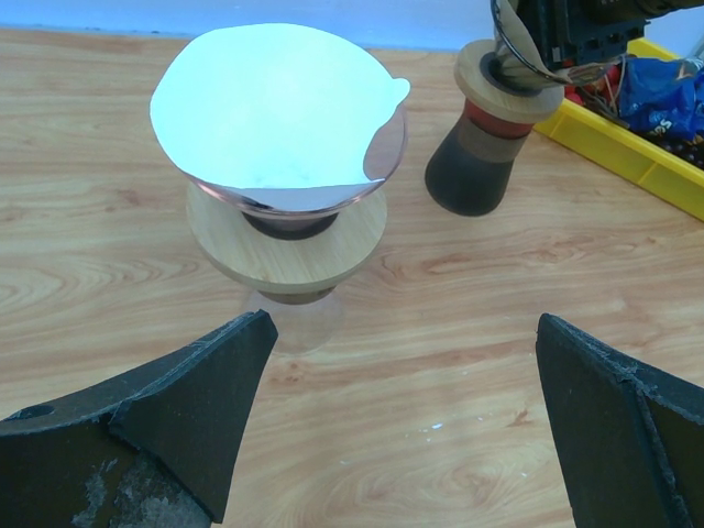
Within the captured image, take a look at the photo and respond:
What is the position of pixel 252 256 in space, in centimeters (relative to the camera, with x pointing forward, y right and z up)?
(26.9, -5.4, 0.4)

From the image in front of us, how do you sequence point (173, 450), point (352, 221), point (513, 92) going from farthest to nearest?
point (513, 92)
point (352, 221)
point (173, 450)

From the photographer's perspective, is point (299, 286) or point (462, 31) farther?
point (462, 31)

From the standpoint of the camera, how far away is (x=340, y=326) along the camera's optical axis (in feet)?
1.357

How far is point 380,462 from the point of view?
35.7 centimetres

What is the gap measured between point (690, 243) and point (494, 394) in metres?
0.341

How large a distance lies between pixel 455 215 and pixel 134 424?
17.74 inches

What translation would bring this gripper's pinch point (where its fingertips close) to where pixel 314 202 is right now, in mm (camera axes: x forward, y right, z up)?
(56, -30, 45)

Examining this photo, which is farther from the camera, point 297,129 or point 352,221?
point 352,221

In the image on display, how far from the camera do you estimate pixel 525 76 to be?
372 mm

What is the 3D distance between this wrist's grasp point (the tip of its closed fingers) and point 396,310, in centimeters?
28.2

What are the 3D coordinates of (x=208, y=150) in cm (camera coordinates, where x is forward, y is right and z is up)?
(20.4, -5.9, 4.7)

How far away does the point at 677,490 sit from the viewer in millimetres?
68

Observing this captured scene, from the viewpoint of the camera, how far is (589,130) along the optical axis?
21.44 inches

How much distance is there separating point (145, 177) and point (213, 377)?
16.10 inches

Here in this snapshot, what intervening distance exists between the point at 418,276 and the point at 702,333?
31.0cm

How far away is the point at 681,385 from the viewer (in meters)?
0.085

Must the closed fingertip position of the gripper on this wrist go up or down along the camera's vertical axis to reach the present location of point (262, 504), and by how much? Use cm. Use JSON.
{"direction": "down", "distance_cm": 14.8}

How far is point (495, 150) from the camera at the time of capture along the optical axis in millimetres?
426

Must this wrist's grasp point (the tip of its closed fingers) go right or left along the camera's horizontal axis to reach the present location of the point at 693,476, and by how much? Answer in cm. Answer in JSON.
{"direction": "right", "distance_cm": 3.5}

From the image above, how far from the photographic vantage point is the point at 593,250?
50.0cm

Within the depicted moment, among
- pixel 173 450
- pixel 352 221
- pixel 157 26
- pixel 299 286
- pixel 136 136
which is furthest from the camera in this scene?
pixel 157 26

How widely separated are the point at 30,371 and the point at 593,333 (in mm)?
473

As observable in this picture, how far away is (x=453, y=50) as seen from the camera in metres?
0.670

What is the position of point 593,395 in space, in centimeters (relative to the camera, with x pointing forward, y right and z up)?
(9.9, 5.3, -2.9)

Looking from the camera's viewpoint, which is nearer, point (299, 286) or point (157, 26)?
point (299, 286)

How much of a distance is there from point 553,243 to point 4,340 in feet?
1.623
